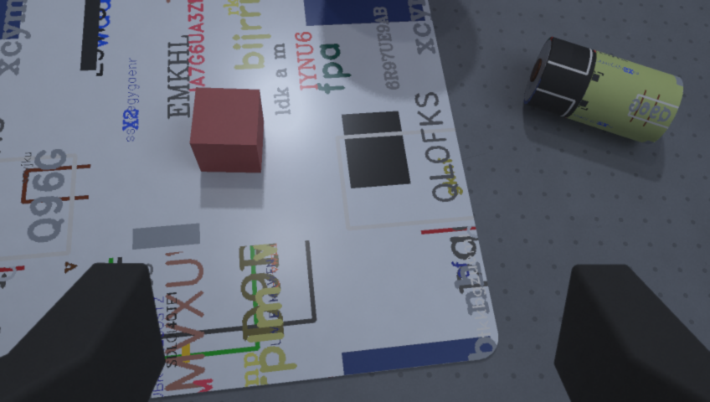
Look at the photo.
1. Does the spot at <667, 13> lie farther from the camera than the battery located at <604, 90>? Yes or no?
Yes.
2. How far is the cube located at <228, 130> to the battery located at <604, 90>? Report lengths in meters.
approx 0.165 m
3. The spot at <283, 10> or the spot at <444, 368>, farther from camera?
The spot at <283, 10> sits farther back.
